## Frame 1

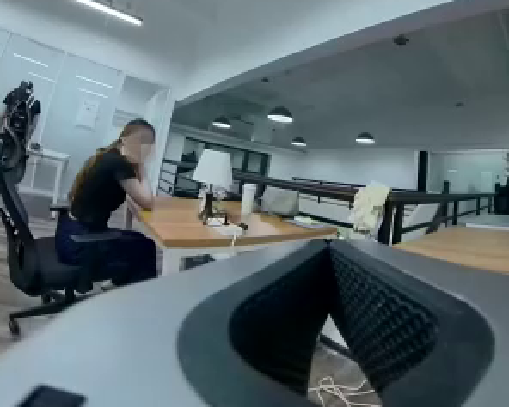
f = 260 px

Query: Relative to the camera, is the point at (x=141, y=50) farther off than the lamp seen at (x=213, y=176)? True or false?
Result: true
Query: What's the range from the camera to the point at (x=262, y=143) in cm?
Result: 629 cm
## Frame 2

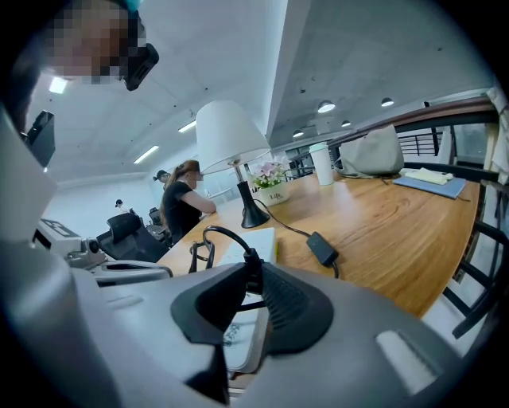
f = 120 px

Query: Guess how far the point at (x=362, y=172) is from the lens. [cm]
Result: 39 cm
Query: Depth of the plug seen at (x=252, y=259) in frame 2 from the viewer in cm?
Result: 10 cm
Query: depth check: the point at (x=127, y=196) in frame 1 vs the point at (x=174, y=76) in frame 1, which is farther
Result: the point at (x=174, y=76) in frame 1
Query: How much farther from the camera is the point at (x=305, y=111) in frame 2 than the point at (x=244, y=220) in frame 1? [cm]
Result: 241 cm
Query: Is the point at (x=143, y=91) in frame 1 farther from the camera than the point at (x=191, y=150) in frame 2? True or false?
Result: true
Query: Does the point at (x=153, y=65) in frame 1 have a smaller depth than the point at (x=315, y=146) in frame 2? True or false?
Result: false
